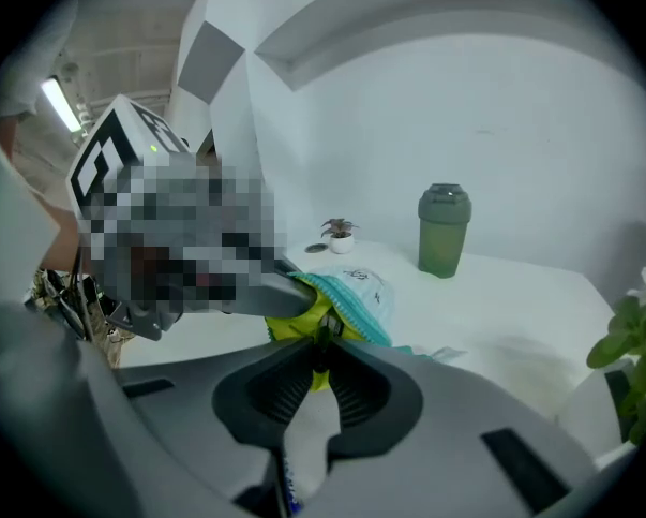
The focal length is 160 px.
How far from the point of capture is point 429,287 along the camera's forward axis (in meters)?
0.233

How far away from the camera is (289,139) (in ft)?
1.657

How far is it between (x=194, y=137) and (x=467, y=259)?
69.13 inches

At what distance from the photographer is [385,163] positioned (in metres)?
0.412

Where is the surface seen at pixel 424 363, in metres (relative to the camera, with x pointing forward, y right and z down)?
(0.059, 0.047, 0.048)

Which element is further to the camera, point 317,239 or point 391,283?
point 317,239

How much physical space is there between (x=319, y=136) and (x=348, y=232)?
1.285 ft

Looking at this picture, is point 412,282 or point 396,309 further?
point 412,282

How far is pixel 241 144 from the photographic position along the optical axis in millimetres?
476

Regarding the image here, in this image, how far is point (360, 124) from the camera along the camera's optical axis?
1.303ft

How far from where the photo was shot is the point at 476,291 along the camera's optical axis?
19.8 cm

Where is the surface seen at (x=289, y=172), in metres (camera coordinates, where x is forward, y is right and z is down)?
(0.536, -0.121, -0.313)

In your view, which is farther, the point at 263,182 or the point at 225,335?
the point at 263,182

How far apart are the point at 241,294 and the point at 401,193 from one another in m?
0.480

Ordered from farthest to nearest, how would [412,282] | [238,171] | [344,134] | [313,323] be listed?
1. [238,171]
2. [344,134]
3. [412,282]
4. [313,323]

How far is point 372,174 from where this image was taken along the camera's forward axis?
44.9 centimetres

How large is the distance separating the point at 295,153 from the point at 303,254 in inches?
15.53

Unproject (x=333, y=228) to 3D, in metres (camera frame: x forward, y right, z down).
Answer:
(0.379, 0.025, -0.072)

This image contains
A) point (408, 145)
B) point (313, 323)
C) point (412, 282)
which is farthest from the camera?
point (408, 145)

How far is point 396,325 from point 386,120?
0.506 m

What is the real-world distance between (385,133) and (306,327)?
51.4 cm

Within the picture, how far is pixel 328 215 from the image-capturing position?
2.029ft

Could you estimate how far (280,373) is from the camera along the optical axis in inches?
2.70
